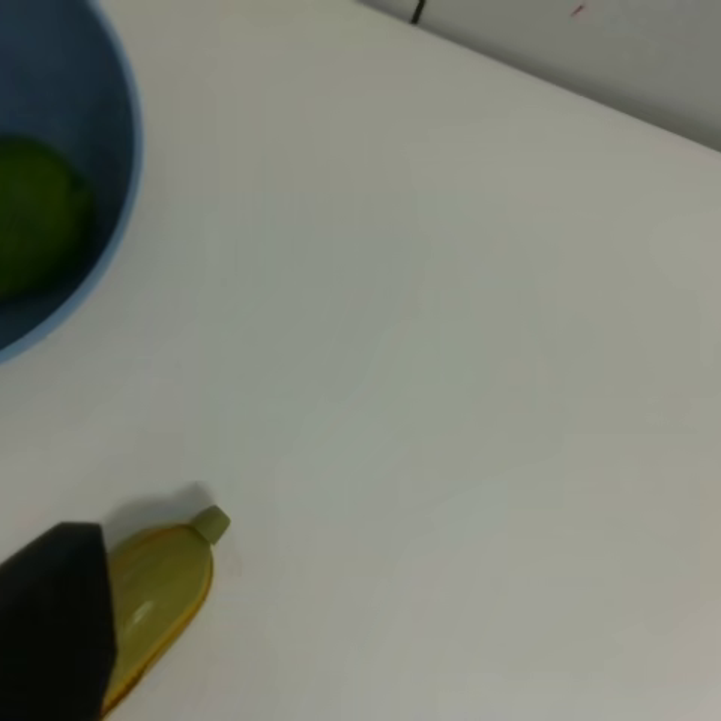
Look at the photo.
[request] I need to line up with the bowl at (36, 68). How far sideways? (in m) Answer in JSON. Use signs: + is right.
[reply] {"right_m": -0.162}
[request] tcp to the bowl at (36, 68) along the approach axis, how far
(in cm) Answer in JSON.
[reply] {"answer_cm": 33.9}
